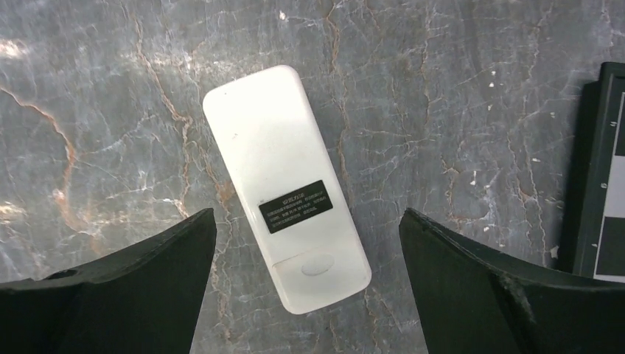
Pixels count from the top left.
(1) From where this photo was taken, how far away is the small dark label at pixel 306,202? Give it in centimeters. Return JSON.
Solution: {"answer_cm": 17.2}
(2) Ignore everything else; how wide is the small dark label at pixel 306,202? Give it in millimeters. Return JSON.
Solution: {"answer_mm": 16}
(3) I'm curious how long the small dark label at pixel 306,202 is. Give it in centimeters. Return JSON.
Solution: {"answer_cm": 3.6}
